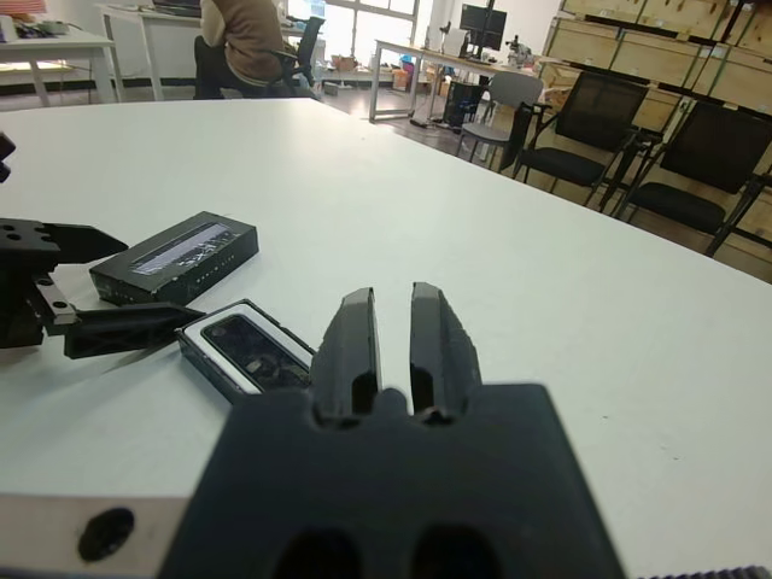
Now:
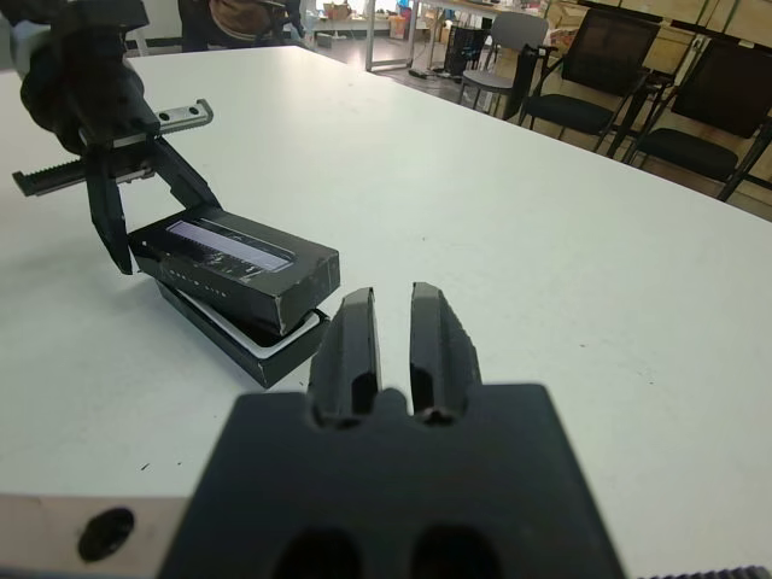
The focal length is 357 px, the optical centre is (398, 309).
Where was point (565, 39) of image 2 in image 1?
[558, 97]
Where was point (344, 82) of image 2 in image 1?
[357, 136]
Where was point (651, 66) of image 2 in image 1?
[640, 125]
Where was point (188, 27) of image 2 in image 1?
[203, 70]
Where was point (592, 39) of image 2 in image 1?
[584, 98]
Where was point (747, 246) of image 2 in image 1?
[751, 310]
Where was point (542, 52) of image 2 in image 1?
[537, 109]
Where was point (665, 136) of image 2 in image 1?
[654, 190]
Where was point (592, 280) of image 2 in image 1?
[609, 344]
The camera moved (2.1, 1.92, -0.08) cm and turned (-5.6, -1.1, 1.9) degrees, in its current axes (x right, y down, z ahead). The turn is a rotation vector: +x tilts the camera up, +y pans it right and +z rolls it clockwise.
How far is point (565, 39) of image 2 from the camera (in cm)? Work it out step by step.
Same point in image 1: (558, 97)
Lens distortion: small
Without the rotation = (558, 97) rotated by (5.6, 1.1, -1.9) degrees = (569, 39)
Parallax in x = 569 − 565 = 4 px, too small to triangulate
Depth ≈ 215.7 cm
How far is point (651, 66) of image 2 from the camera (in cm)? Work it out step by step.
Same point in image 1: (640, 125)
Lens distortion: small
Without the rotation = (640, 125) rotated by (5.6, 1.1, -1.9) degrees = (658, 66)
Parallax in x = 658 − 651 = 7 px, too small to triangulate
Depth ≈ 213.5 cm
